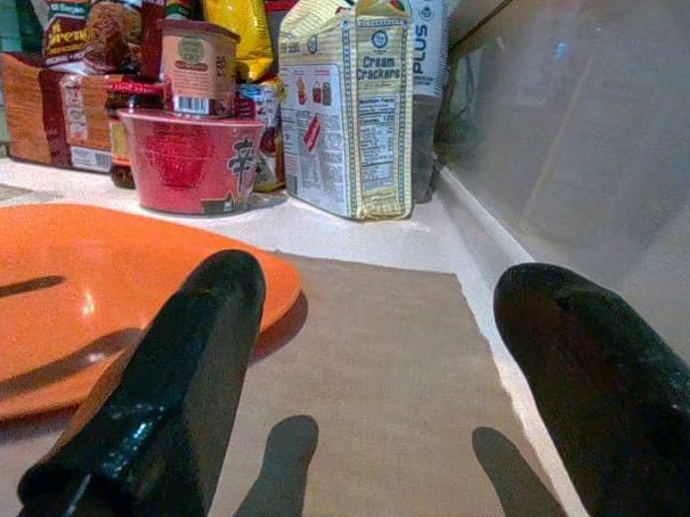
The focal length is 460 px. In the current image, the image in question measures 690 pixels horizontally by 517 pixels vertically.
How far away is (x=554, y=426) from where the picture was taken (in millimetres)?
85

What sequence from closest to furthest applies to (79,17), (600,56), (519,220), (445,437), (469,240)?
(445,437)
(600,56)
(519,220)
(469,240)
(79,17)

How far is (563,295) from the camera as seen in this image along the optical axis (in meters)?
0.080

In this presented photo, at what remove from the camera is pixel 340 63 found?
0.383 m

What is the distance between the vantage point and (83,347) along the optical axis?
0.609 feet

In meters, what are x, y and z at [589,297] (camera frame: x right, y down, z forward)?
(0.041, 0.007, 0.076)

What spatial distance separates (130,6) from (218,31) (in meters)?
0.149

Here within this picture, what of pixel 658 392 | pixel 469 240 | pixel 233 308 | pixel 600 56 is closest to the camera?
pixel 658 392

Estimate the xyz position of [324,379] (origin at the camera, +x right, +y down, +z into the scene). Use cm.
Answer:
(-0.8, 5.0, 18.9)

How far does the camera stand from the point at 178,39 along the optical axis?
0.388 metres

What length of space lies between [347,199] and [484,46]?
188 millimetres

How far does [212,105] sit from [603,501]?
41.5 centimetres

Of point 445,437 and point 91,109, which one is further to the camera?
point 91,109

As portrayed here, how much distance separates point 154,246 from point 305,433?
182mm

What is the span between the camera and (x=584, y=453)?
2.94 inches

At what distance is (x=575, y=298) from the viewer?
0.077 meters

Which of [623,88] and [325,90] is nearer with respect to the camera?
[623,88]

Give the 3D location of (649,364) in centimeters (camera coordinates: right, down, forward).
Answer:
(4.2, 1.5, 6.3)

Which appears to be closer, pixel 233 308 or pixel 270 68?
pixel 233 308

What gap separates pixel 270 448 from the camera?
15.2cm

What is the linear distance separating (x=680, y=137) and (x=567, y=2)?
0.413ft

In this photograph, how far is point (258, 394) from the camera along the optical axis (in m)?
0.177

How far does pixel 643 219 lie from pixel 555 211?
7.4 cm
